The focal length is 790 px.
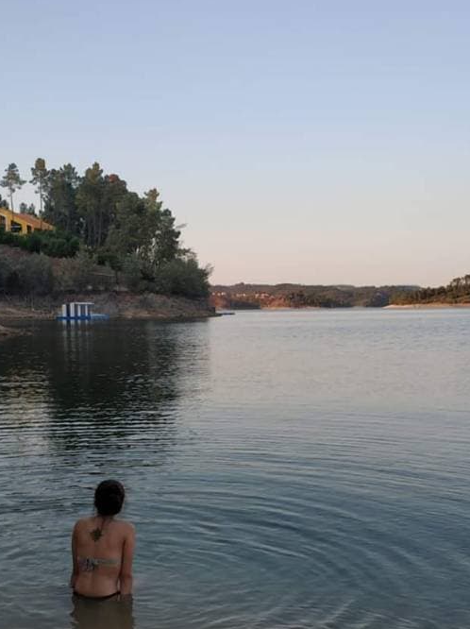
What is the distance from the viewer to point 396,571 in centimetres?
1101

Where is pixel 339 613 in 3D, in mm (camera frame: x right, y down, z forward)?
(1284, 3657, 9519)

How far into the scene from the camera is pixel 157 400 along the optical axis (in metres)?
29.9

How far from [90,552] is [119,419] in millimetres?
15433

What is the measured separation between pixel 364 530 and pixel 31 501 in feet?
20.5

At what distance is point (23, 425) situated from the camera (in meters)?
23.5

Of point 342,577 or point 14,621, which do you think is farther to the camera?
point 342,577

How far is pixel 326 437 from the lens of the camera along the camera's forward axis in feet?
71.0

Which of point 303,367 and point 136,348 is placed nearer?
point 303,367

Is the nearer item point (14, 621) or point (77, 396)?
point (14, 621)

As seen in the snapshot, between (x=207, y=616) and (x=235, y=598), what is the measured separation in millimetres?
653

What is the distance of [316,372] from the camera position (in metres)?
42.3

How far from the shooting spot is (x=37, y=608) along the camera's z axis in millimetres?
9540

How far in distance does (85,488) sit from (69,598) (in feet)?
19.3

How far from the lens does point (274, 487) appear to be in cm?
1580

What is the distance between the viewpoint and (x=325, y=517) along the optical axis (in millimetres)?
13750

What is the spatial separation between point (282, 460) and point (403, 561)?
722 centimetres

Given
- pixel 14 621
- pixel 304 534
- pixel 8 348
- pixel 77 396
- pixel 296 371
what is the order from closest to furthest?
pixel 14 621
pixel 304 534
pixel 77 396
pixel 296 371
pixel 8 348

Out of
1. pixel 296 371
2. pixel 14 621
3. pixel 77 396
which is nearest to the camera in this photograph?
pixel 14 621

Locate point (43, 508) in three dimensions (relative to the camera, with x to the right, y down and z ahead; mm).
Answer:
(-3519, 3571, 14156)

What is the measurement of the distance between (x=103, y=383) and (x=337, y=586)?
26.5 metres

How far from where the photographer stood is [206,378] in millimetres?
39023

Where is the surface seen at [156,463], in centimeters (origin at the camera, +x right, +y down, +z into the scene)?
(-183, 346, 1814)
